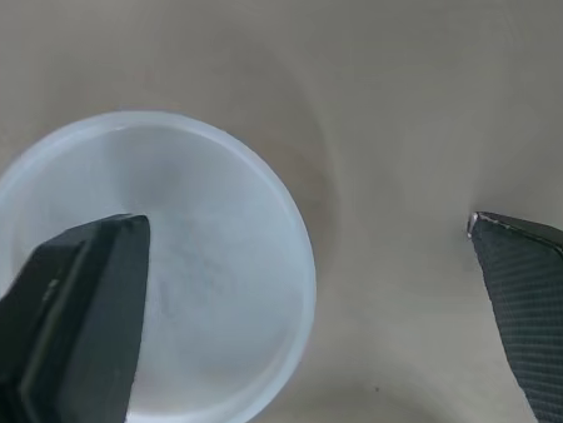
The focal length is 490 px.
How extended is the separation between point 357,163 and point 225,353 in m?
0.05

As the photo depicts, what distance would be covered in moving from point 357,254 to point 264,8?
0.05m

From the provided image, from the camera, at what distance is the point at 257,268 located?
0.10 m

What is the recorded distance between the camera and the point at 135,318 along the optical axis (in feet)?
0.29

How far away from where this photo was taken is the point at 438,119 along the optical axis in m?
0.10

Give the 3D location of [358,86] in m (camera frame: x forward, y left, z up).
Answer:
(0.095, -0.015, 0.024)

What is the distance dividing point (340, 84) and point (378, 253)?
3.4 centimetres

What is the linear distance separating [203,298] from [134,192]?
0.085 feet

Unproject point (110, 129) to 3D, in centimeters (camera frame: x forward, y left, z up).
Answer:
(9.8, 3.5, 1.7)

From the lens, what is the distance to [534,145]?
9.5cm

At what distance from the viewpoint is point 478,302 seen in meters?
0.10

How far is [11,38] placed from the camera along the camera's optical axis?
9.7 centimetres

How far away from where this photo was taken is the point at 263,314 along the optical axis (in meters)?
0.10

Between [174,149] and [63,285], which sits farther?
[174,149]

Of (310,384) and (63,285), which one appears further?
(310,384)

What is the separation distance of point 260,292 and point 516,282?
0.154 feet

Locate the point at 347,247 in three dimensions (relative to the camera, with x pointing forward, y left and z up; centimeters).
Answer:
(9.9, -1.3, -0.7)

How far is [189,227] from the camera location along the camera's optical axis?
0.10 meters

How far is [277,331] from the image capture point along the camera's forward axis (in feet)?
0.33
